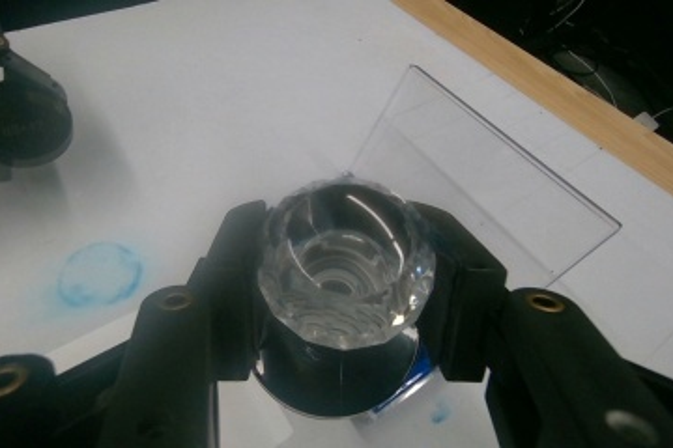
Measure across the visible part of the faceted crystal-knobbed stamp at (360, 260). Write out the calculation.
True span ≈ 3.6 cm
Opposite edges: (261, 284), (428, 244)
Span in pixels = √((428 - 261)² + (284 - 244)²) = 172 px
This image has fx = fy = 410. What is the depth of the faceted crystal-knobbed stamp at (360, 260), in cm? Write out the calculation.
Depth = focal length · true span / span in pixels = 410 · 3.6 / 172 = 8.6 cm
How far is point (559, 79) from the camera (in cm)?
43.0
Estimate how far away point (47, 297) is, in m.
0.236
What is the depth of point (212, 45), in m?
0.394
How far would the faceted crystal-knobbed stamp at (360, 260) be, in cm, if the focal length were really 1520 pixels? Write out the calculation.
Depth = focal length · true span / span in pixels = 1520 · 3.6 / 172 = 31.8 cm
